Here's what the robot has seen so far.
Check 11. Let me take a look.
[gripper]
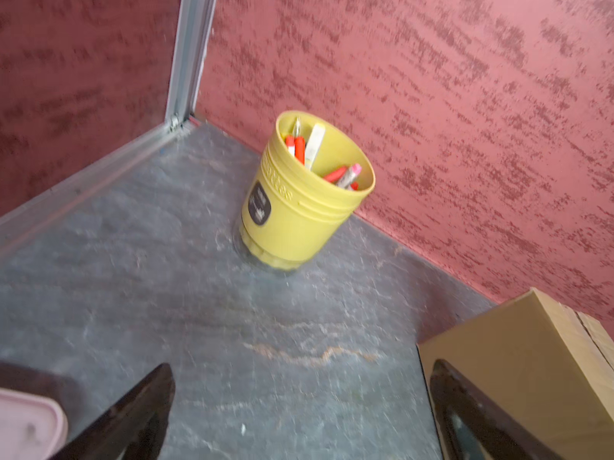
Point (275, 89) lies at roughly 43.4 cm from the camera.
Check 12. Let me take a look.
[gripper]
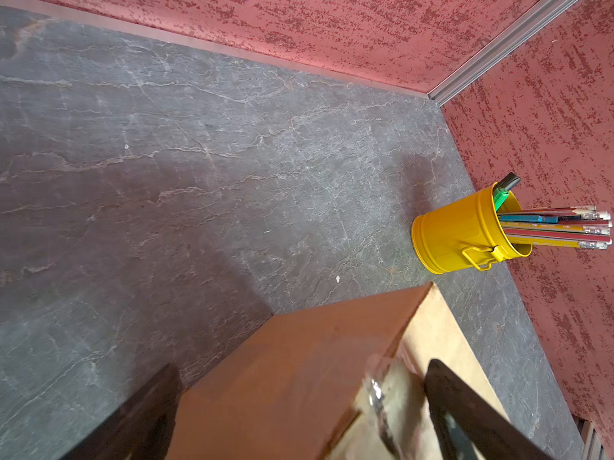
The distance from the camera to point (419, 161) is 48.2 cm.
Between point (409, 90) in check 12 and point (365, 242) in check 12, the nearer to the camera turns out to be point (365, 242) in check 12.
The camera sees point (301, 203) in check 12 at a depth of 30.5 cm.
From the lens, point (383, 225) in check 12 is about 37.3 cm away.
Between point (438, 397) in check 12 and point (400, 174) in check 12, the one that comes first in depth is point (438, 397) in check 12.
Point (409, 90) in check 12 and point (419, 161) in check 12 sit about 16.8 cm from each other.
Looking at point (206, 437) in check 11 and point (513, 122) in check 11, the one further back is point (513, 122) in check 11.
